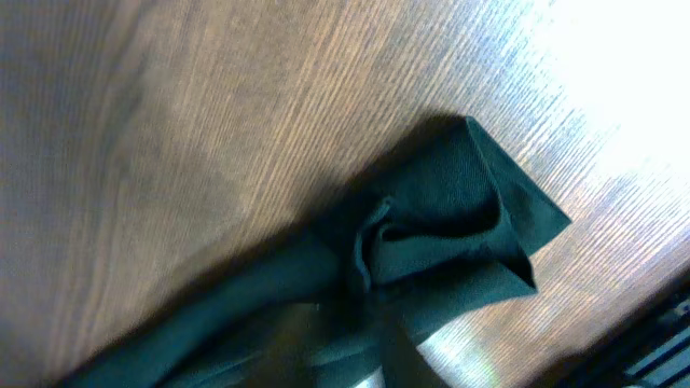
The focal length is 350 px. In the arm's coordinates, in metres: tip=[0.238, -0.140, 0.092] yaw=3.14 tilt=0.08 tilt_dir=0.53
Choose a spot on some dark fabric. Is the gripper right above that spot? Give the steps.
Dark fabric: at (415, 251)
Going straight down, the gripper lands at: (355, 173)
Error right in the picture ≈ 0.032 m
Error up in the picture ≈ -0.035 m
Picture right, in the arm's axes = (cos(yaw), sin(yaw)) = (cos(3.14), sin(3.14)) = (-1.000, 0.002)
Picture up, in the arm's axes = (-sin(yaw), cos(yaw)) = (-0.002, -1.000)
Move = error right · picture right + error up · picture up = 0.032 · (-1.000, 0.002) + (-0.035) · (-0.002, -1.000) = (-0.032, 0.035) m
Goal = tip + move = (0.238, -0.140) + (-0.032, 0.035) = (0.206, -0.105) m
Length of the move = √((-0.032)² + 0.035²) = 0.047 m
Lined up (within 0.02 m)? 0.047 ≥ 0.02, so no
